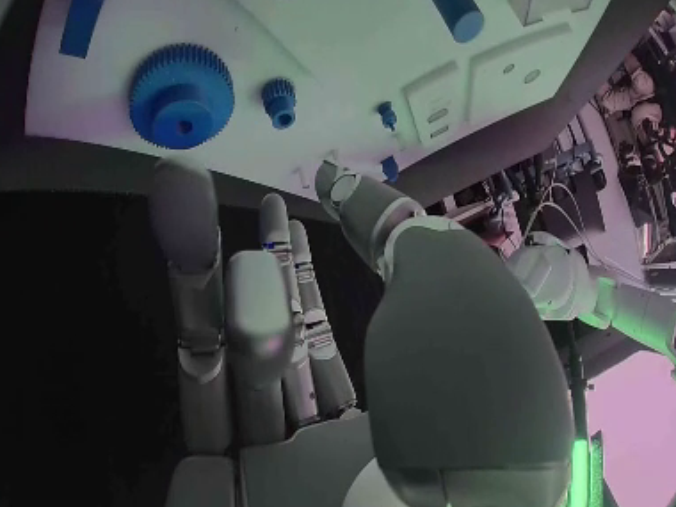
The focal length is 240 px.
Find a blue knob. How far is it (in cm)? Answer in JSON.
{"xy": [465, 27], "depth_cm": 7.9}
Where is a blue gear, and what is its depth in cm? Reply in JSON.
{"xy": [278, 98], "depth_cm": 13.4}
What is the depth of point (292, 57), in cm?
12.2
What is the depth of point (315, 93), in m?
0.159
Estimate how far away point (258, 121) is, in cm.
16.1
